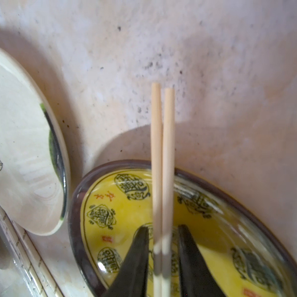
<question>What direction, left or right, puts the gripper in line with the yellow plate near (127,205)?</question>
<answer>Left.</answer>
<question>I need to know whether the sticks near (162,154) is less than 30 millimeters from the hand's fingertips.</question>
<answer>No.</answer>
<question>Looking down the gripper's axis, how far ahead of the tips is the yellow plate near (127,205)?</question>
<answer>2.3 centimeters.</answer>
